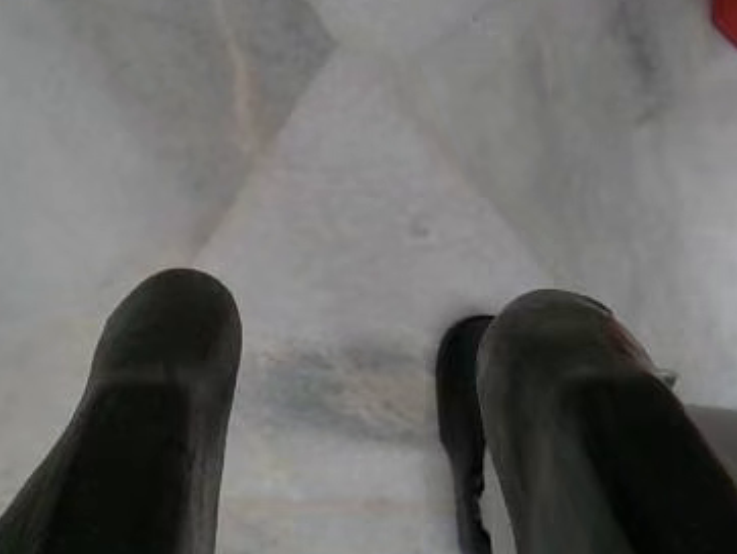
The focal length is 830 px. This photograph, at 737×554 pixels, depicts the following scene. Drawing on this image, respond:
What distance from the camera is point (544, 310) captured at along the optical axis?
99 mm

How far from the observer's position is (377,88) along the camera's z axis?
0.648 metres

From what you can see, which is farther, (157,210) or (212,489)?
(157,210)

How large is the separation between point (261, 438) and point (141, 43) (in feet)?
1.072

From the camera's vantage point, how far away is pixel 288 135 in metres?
0.644

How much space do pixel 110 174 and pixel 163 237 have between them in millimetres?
66

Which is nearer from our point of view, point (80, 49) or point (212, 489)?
point (212, 489)

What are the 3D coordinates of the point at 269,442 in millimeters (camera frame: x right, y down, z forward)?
(-77, 128, 633)

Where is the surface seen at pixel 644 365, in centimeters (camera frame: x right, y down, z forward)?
(2.7, 0.9, 8.5)

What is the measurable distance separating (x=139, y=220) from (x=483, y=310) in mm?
278

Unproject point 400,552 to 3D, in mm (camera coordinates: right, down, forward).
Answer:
(23, 212, 634)

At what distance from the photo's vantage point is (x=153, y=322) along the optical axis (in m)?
0.090

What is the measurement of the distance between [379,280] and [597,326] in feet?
1.797

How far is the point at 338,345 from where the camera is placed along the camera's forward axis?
0.637 meters

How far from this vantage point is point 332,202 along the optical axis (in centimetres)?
64.2

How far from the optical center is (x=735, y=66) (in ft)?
2.162

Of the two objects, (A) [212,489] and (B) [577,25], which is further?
(B) [577,25]

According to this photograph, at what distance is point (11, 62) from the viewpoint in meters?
0.644

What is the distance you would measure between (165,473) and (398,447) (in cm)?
58.5

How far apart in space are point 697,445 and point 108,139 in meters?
0.629

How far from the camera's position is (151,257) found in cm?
63.7
